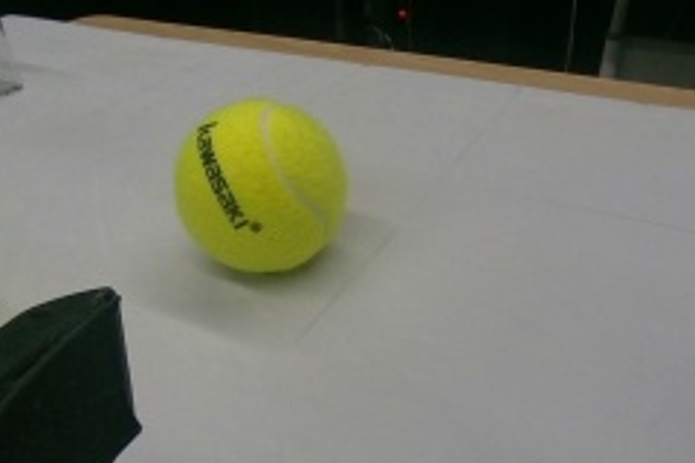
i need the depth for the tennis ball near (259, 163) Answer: about 8.3 in
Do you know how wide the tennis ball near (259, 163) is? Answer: about 2.4 in
